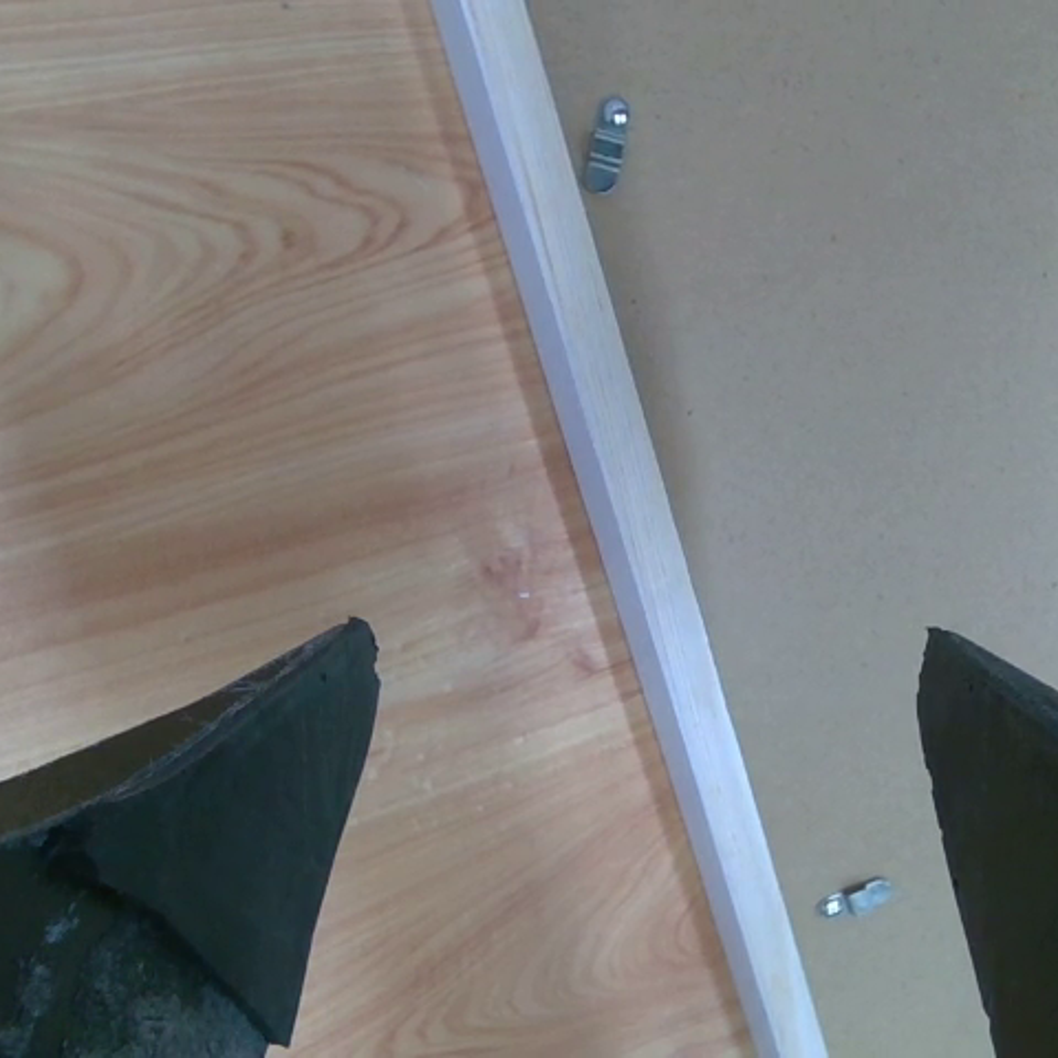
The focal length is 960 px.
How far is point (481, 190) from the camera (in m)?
0.23
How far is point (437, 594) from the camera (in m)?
0.24
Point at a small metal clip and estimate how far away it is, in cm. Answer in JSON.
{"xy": [611, 120], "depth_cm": 23.7}
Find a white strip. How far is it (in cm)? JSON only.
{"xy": [677, 649], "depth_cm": 25.8}
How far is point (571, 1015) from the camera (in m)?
0.28
